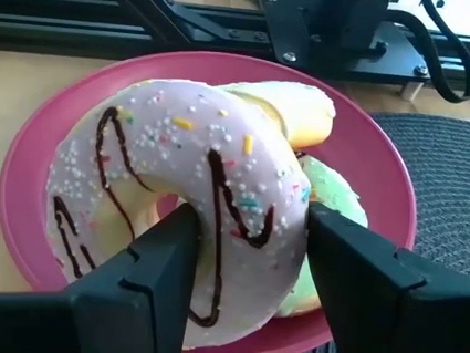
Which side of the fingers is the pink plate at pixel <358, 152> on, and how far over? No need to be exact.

It's 7 centimetres right.

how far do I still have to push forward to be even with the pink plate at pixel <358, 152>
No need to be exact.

10 centimetres forward.

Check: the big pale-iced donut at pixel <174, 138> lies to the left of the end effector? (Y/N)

Y

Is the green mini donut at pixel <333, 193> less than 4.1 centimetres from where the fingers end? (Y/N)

N

